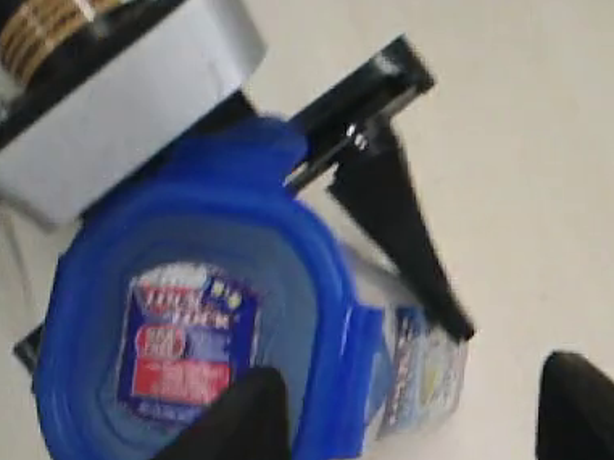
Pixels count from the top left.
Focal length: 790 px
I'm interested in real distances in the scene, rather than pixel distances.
distance from the spot at (289, 100) to the spot at (255, 289) is roughly 26 cm
Seen from the camera, the spot at (553, 115) lies at a depth of 43 cm.
From where the picture was taken, the spot at (390, 23) is about 44 cm away.
The spot at (300, 313) and the spot at (553, 115) are 30 cm apart.
The spot at (511, 113) lies at a distance from the spot at (260, 0) of about 15 cm.
The photo places the spot at (289, 100) at a depth of 42 cm.
In this image, the depth of the spot at (255, 289) is roughly 17 cm.
Looking at the spot at (511, 113) and the spot at (300, 313), the one further back is the spot at (511, 113).
